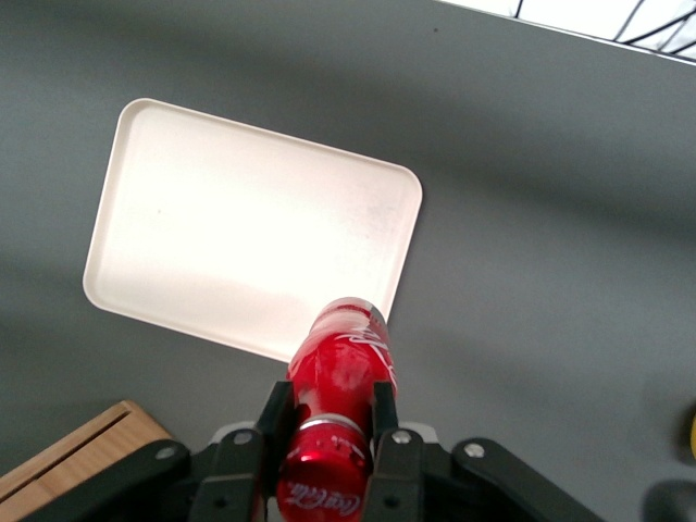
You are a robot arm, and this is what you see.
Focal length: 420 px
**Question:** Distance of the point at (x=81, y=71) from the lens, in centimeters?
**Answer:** 51.3 centimeters

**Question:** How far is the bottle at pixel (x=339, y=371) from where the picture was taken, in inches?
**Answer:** 6.5 inches

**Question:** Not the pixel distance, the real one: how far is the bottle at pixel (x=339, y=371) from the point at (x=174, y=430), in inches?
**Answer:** 18.7 inches

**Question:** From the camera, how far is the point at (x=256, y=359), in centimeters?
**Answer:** 53.2 centimeters

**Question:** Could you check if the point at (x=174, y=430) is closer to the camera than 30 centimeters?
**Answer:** no

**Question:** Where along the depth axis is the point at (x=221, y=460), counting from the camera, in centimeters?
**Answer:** 10.1 centimeters

